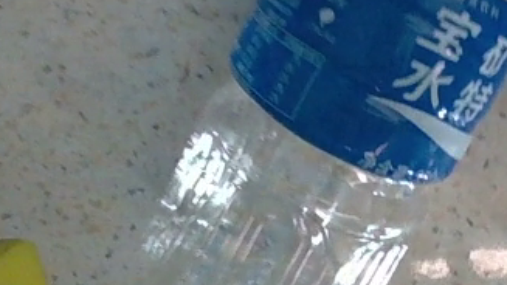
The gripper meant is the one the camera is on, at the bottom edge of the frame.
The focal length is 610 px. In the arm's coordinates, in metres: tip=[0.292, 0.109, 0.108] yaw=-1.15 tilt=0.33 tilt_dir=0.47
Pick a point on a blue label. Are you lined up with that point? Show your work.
Blue label: at (372, 50)
Going straight down, the gripper lands at: (345, 116)
Error right in the image ≈ 0.006 m
Error up in the image ≈ 0.030 m
Image right, in the arm's axes = (cos(yaw), sin(yaw)) = (cos(-1.15), sin(-1.15)) = (0.408, -0.913)
Image up, in the arm's axes = (-sin(yaw), cos(yaw)) = (0.913, 0.408)
Move = error right * image right + error up * image up = 0.006 * (0.408, -0.913) + 0.030 * (0.913, 0.408) = (0.030, 0.007) m
New position = tip + move = (0.292, 0.109) + (0.030, 0.007) = (0.322, 0.116) m
Length of the move = sqrt(0.030^2 + 0.007^2) = 0.031 m
Lined up (within 0.02 m)? 0.031 >= 0.02, so no
